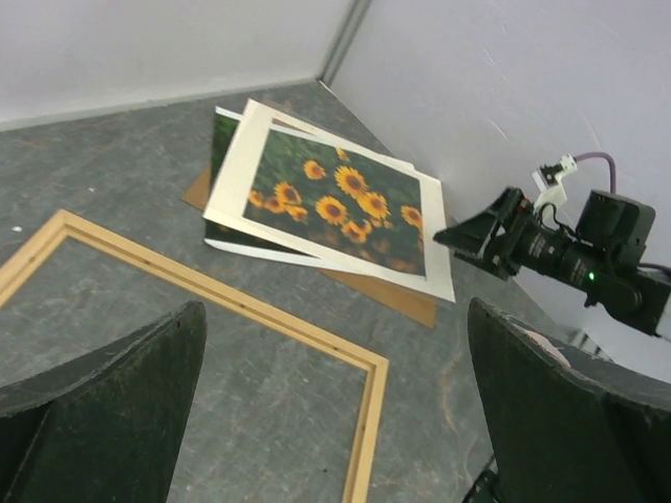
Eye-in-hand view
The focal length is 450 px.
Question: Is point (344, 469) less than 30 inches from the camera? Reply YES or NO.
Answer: YES

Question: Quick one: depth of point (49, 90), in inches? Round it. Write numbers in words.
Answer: twenty-four inches

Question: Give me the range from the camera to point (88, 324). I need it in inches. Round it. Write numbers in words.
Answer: nineteen inches

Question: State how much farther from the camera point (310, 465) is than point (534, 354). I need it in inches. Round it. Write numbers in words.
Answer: fifteen inches

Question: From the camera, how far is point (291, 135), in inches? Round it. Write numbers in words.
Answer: thirty-two inches

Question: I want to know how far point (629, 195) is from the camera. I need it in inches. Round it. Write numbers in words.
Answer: twenty-seven inches

